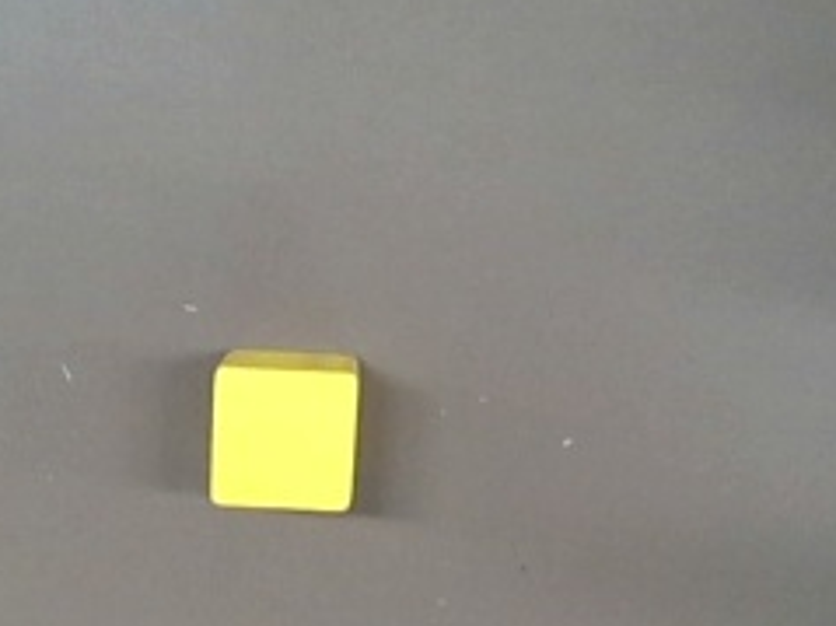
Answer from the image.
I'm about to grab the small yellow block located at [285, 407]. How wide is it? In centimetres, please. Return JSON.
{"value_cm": 4.9}
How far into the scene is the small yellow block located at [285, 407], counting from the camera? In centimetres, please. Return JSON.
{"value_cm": 47.1}
